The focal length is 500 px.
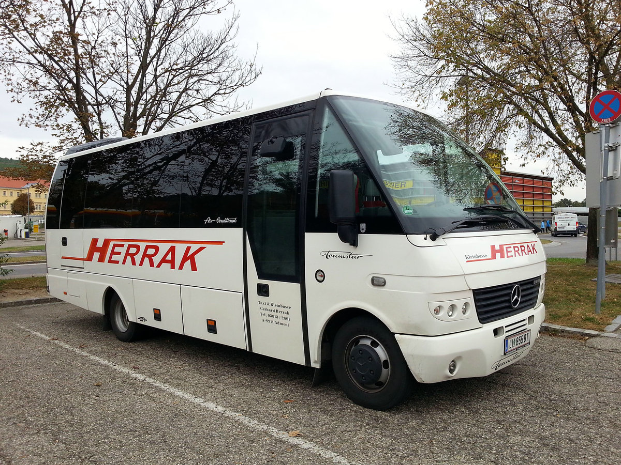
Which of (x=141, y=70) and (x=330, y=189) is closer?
(x=330, y=189)

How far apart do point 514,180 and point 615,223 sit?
624 inches

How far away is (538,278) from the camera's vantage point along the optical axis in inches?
189

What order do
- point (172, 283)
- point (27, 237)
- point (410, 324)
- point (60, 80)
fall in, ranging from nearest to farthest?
point (410, 324) → point (172, 283) → point (60, 80) → point (27, 237)

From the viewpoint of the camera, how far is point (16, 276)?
55.2ft

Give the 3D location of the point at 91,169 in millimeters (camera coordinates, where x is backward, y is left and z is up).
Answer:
(-7887, 3479, 998)

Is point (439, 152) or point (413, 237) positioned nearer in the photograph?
point (413, 237)

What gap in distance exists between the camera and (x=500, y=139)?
13617 millimetres

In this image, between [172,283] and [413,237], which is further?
[172,283]

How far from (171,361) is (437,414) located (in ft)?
11.3

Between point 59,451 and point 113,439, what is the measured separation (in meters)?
0.38

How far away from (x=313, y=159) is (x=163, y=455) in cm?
273

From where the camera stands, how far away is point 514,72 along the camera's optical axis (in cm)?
1210

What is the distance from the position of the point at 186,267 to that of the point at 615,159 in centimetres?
643

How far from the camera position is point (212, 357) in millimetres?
6297

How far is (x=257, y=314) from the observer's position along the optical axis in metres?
5.04

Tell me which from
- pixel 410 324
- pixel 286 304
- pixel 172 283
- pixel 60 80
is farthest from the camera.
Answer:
pixel 60 80

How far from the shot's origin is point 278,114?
5.02m

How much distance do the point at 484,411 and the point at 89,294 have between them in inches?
238

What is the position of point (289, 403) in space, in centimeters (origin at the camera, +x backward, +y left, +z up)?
(-456, 20, -157)

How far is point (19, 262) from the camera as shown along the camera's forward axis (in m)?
22.7

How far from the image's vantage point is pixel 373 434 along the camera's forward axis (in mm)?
3830

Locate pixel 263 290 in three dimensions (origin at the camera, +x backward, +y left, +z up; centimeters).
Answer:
(-495, 47, -57)
